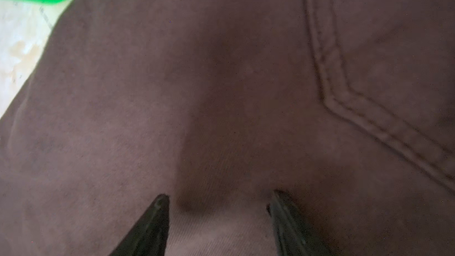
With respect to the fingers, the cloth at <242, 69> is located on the right.
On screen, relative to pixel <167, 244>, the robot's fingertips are higher.
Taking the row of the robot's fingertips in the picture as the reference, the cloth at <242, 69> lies above it.
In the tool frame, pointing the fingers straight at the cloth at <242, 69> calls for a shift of 1.2 centimetres right and 5.8 centimetres up.
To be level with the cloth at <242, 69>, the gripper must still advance 3.5 centimetres.
